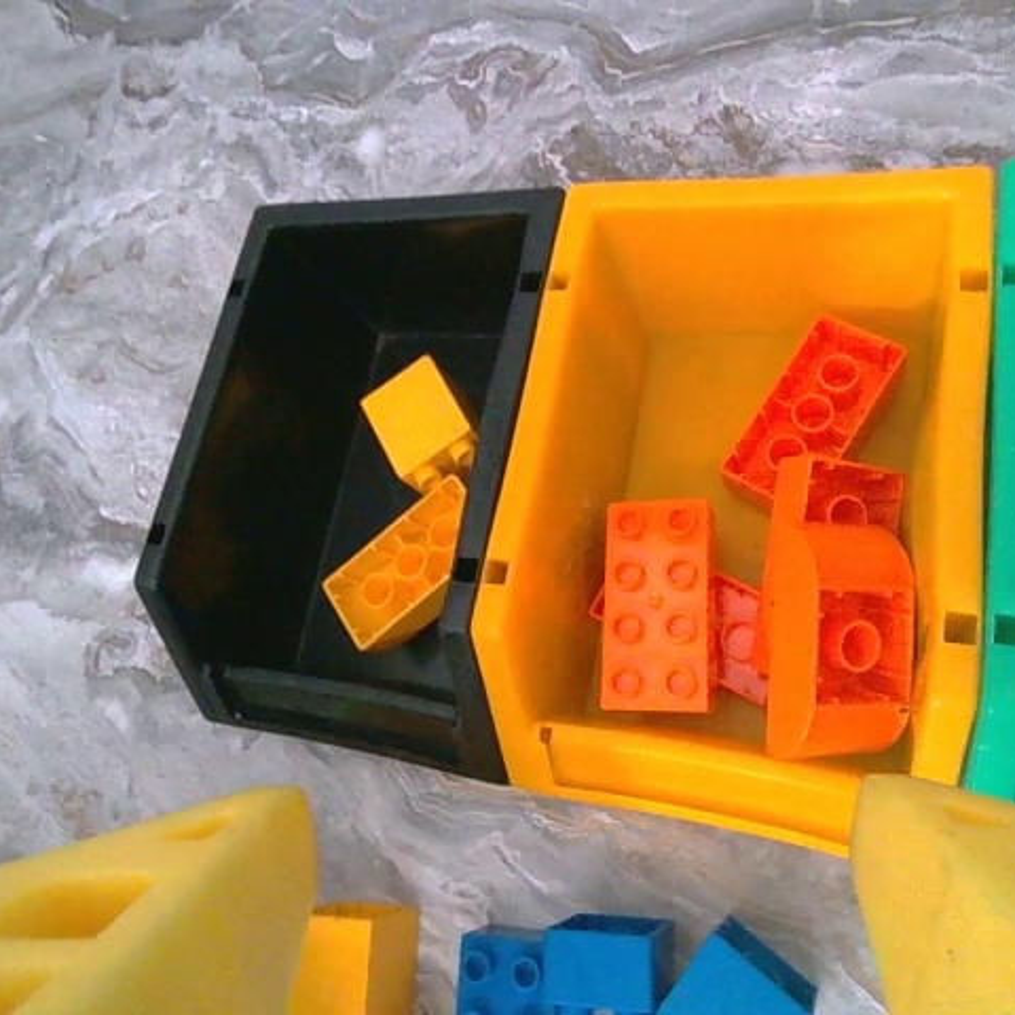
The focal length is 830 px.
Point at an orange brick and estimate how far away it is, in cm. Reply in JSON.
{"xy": [658, 550], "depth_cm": 25.0}
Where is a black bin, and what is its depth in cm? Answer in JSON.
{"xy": [347, 290], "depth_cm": 32.4}
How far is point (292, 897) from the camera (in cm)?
8.8
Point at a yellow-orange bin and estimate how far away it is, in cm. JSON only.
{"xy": [686, 286], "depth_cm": 27.7}
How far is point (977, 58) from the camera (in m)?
0.31
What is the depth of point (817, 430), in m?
0.26
